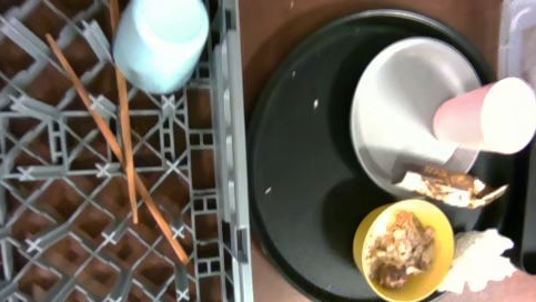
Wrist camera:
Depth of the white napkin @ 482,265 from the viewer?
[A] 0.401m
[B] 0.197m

[A] 0.401m

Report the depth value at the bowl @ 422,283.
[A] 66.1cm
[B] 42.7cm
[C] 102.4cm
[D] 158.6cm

[B] 42.7cm

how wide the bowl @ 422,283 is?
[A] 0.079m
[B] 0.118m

[B] 0.118m

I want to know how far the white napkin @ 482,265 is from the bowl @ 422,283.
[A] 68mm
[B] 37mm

[A] 68mm

